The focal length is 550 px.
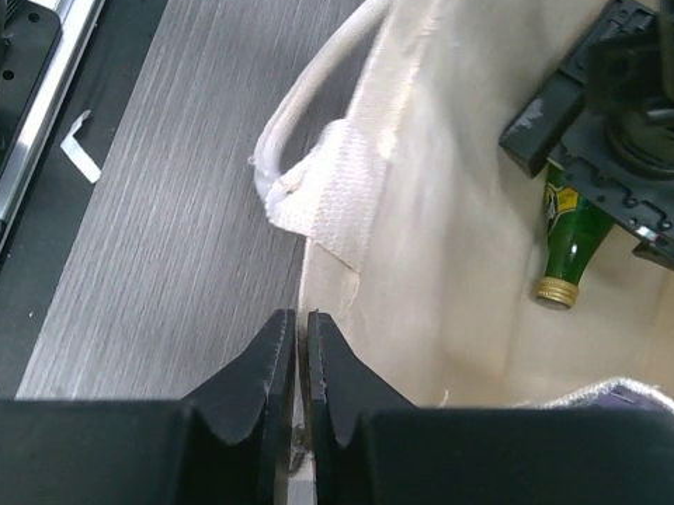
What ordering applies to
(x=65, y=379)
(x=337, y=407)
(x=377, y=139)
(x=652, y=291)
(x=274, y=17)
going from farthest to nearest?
(x=652, y=291) → (x=274, y=17) → (x=65, y=379) → (x=377, y=139) → (x=337, y=407)

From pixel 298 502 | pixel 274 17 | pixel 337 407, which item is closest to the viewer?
pixel 337 407

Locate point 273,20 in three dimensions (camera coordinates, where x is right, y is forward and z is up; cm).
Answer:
(-4.5, 38.2, 16.2)

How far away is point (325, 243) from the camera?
0.15 meters

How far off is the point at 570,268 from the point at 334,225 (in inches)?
11.08

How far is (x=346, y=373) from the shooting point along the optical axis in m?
0.10

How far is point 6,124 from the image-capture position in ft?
1.01

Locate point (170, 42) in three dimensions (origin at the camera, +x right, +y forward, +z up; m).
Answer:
(-0.109, 0.355, 0.138)

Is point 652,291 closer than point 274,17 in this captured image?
No

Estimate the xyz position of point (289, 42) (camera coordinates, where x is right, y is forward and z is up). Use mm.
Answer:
(-33, 384, 147)

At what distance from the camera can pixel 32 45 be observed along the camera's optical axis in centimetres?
31.8

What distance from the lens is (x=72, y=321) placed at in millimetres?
309

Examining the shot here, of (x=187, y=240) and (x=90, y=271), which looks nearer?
(x=90, y=271)

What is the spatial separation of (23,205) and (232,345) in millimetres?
153

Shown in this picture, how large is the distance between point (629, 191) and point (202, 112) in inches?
10.01

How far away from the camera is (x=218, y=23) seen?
0.37 metres

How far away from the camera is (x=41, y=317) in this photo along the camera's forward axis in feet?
1.03

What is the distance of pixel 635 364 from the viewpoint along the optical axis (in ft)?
1.33

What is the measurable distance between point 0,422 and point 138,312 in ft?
1.01

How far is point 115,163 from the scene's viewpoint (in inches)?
13.04

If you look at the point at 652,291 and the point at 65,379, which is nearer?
the point at 65,379

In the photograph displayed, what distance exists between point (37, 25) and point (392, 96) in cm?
25.6

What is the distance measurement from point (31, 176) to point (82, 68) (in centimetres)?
7.7
